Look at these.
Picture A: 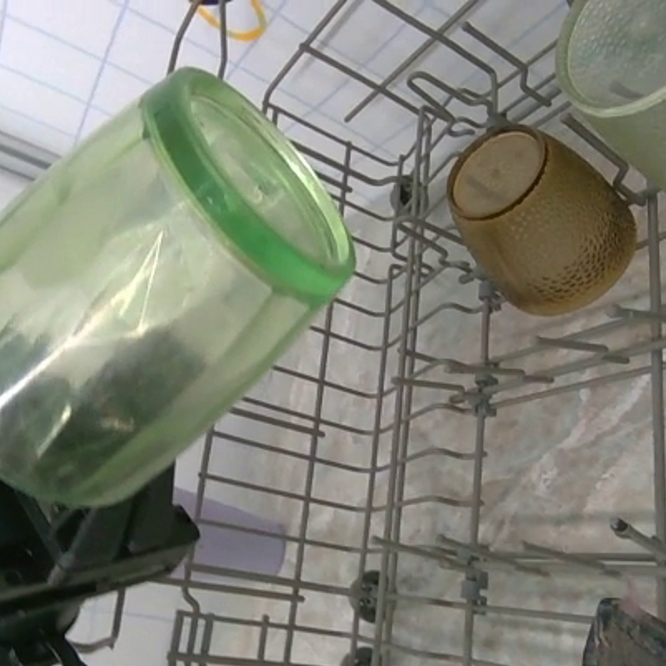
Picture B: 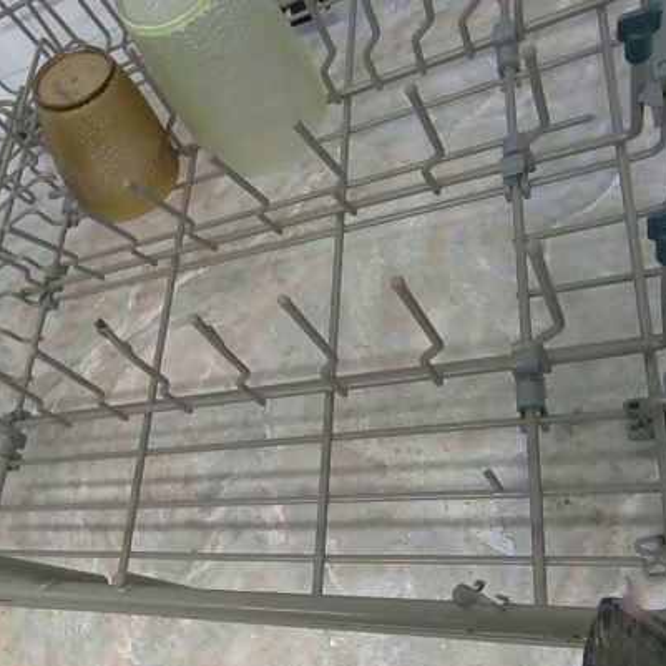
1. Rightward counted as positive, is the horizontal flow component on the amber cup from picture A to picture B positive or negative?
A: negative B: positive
A
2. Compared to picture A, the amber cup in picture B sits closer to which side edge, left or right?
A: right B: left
B
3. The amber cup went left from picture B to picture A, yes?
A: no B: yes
A
